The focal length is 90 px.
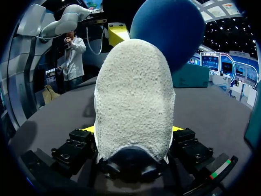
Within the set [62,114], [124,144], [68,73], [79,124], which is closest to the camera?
[124,144]

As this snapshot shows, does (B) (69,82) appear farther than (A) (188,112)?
Yes

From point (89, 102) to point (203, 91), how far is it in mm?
546

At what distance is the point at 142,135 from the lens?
0.05m

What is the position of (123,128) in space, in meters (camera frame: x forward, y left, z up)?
(0.049, 0.005, -0.021)

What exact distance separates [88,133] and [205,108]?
0.31 meters

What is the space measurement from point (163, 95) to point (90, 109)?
222mm

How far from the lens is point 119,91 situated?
2.07 inches

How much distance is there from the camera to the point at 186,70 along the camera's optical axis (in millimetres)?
384

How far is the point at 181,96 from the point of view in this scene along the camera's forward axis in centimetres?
30.6

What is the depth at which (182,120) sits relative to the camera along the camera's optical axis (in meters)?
0.17

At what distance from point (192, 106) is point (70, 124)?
338mm

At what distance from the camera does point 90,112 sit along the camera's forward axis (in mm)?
209

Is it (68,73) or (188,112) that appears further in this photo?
(68,73)

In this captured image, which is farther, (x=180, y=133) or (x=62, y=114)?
(x=62, y=114)

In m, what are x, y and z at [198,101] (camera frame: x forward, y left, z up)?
(0.255, -0.246, -0.026)

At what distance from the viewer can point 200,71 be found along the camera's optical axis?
0.39 m

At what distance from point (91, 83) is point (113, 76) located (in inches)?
23.79

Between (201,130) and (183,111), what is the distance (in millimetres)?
87

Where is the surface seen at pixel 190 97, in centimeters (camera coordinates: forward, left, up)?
(29.7, -23.7, -1.2)

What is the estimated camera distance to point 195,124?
14.4cm

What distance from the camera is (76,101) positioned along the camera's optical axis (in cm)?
27.7

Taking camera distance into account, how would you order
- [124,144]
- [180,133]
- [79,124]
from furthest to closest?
[79,124] > [180,133] > [124,144]
